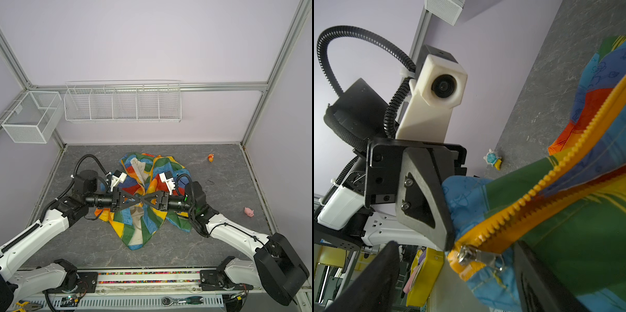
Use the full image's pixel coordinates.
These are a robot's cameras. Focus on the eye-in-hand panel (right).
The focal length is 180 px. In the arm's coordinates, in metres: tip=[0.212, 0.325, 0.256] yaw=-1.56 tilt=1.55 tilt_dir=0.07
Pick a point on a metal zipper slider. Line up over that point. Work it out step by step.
Metal zipper slider: pixel (466, 253)
Spot straight below the gripper: (465, 254)
Offset right in the picture: about 0.001 m
Offset up in the picture: about -0.001 m
Picture right, in the arm's axes = (cos(yaw), sin(yaw)) = (cos(-1.56), sin(-1.56)) = (0.011, -1.000)
Picture up, in the arm's axes = (-sin(yaw), cos(yaw)) = (1.000, 0.011)
Move = offset right * picture right + offset up * picture up = 0.001 * (0.011, -1.000) + (-0.001) * (1.000, 0.011) = (-0.001, -0.001) m
Goal = tip + move = (0.212, 0.325) + (-0.001, -0.001) = (0.211, 0.324) m
Distance to move = sqrt((-0.001)^2 + (-0.001)^2) = 0.001 m
Lined up before moving (within 0.02 m)? 0.001 < 0.02, so yes
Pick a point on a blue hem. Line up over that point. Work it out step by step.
Blue hem: pixel (463, 199)
Spot straight below the gripper: (465, 254)
Offset right in the picture: about 0.008 m
Offset up in the picture: about 0.029 m
Picture right, in the arm's axes = (cos(yaw), sin(yaw)) = (cos(-1.56), sin(-1.56)) = (0.011, -1.000)
Picture up, in the arm's axes = (-sin(yaw), cos(yaw)) = (1.000, 0.011)
Move = offset right * picture right + offset up * picture up = 0.008 * (0.011, -1.000) + 0.029 * (1.000, 0.011) = (0.029, -0.008) m
Goal = tip + move = (0.212, 0.325) + (0.029, -0.008) = (0.241, 0.317) m
Distance to move = sqrt(0.029^2 + (-0.008)^2) = 0.030 m
Lined up before moving (within 0.02 m)? 0.030 >= 0.02, so no
